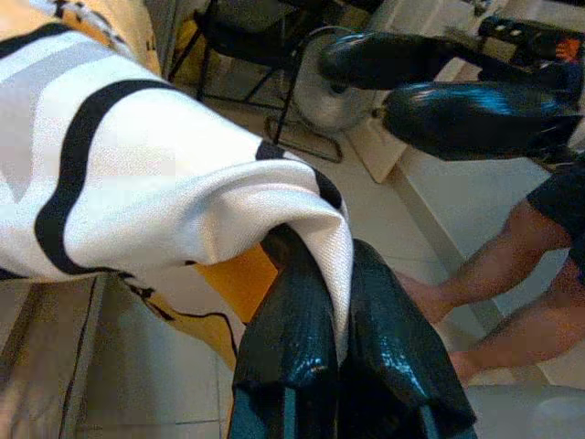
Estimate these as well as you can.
The depth of the point at (542, 120) is 12.9 cm.
Looking at the point at (470, 426) and the point at (212, 253), what sits nearer the lens is the point at (470, 426).
Measured from the camera, the white-and-black cloth @ (184, 184) is 7.5 cm away.
